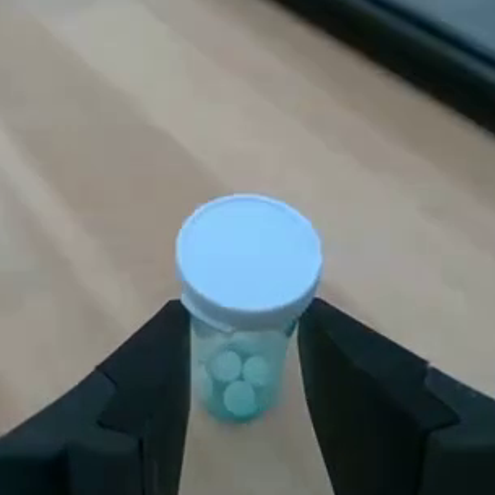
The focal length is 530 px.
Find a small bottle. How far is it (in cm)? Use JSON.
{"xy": [249, 250], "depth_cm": 9.5}
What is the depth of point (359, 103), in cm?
21.1
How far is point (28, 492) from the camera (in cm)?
3.4
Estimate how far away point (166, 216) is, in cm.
17.4
